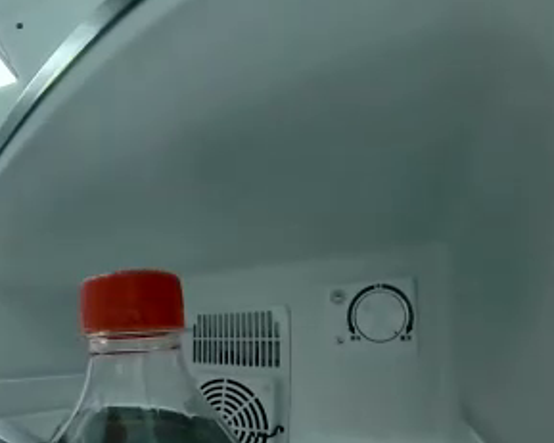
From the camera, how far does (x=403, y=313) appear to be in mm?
199

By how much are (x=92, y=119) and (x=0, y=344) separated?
0.841 ft

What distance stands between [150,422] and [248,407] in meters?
0.18

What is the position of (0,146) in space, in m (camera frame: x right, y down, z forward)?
(-0.103, -0.039, 0.083)

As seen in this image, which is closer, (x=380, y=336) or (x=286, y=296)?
(x=380, y=336)

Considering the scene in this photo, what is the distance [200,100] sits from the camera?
8.0 cm

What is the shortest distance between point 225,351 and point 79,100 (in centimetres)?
22.4

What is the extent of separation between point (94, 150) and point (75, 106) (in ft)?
0.07

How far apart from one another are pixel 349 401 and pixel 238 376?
90 mm

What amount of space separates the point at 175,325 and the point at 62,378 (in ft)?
0.88

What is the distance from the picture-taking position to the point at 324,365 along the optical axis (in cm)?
20.5

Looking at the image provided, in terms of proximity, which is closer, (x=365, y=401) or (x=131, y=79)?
(x=131, y=79)

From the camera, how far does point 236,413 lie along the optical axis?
0.20 metres

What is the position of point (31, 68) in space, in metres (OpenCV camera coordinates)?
(-1.695, -1.359, 1.696)

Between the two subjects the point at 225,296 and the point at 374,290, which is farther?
the point at 225,296

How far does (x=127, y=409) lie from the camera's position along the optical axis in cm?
5.8

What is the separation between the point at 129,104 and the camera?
0.07 m

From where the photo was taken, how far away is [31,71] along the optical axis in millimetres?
1723

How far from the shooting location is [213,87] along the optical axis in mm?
76

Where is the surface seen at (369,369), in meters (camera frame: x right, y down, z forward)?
(0.069, 0.095, 0.195)

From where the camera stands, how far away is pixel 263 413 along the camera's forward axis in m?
0.20
